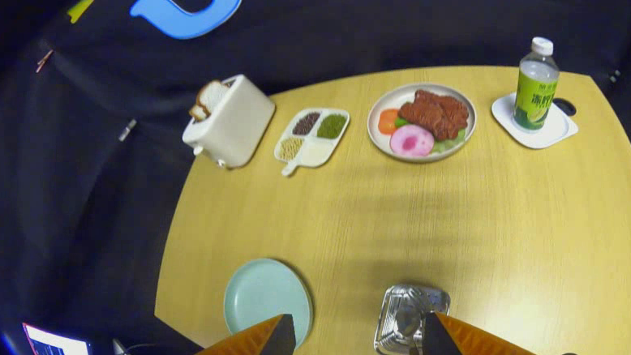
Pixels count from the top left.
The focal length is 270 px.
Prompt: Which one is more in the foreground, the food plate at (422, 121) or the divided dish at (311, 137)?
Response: food plate

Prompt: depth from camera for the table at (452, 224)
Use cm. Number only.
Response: 34.1

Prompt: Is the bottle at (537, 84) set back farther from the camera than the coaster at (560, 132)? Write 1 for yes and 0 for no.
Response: 0

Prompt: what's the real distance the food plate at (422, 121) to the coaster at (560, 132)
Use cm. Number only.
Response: 25.4

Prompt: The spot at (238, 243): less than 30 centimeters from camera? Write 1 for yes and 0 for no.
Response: 0

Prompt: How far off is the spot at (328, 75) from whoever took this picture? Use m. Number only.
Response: 0.697

